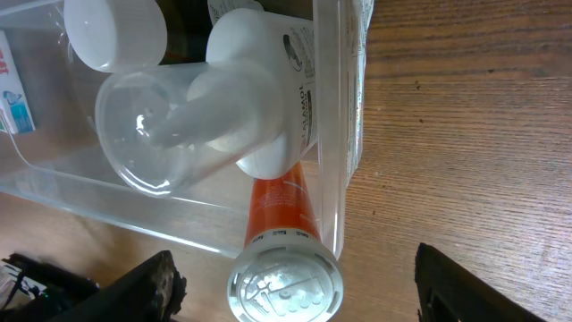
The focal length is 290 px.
Input: From the tips of the fingers, how far forward along the approach axis is the orange tube seen at (x=281, y=205)?
Output: 17mm
Input: What is the two-direction offset between the gripper axis and the orange tube seen at (x=281, y=205)?
Output: 1mm left / 12mm up
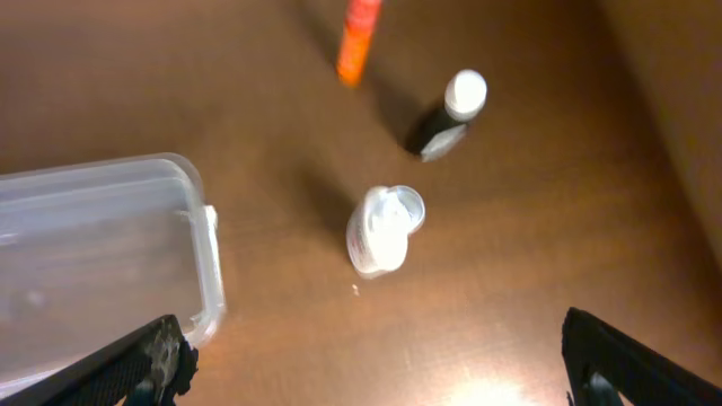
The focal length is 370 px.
Input: From the tips of the fingers, how far forward along the approach axis is the orange tube seen at (x=362, y=28)?
A) 298mm
B) 201mm
Output: A
Input: What is the two-direction offset between the gripper axis and the orange tube seen at (x=362, y=28)?
A) 2mm right / 77mm down
B) 2mm right / 77mm up
Output: B
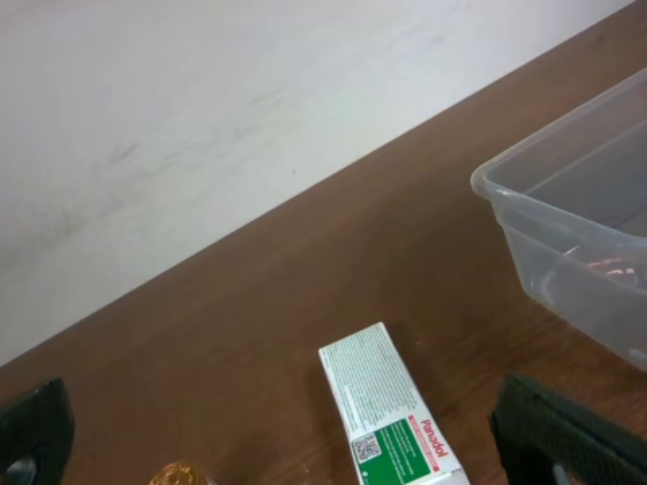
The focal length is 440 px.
Input: From the tips of the fingers, how far forward along the approach axis is the box seen at (x=401, y=449)?
A) 396mm
B) 186mm
C) 41mm
D) 88mm
Output: D
Input: What is the two-direction offset between the gripper axis and the box seen at (x=401, y=449)?
A) 60mm right / 126mm up
B) 60mm left / 126mm up
C) 60mm left / 126mm down
D) 60mm right / 126mm down
Output: D
